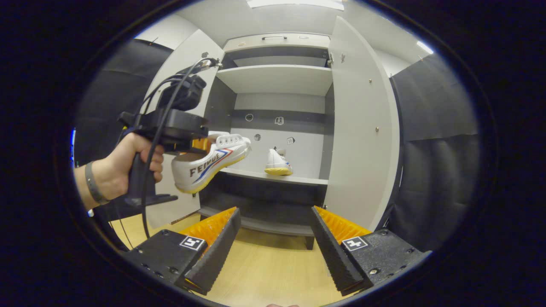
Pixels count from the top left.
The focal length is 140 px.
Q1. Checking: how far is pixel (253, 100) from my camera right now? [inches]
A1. About 27.4 in.

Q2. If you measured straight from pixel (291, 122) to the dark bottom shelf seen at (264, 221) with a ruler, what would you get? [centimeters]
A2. About 52.4 cm.

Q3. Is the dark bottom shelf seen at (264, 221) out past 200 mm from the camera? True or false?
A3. True.

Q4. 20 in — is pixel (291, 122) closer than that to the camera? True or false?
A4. False.

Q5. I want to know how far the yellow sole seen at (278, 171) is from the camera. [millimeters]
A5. About 387 mm.

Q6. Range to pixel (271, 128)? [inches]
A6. About 26.8 in.

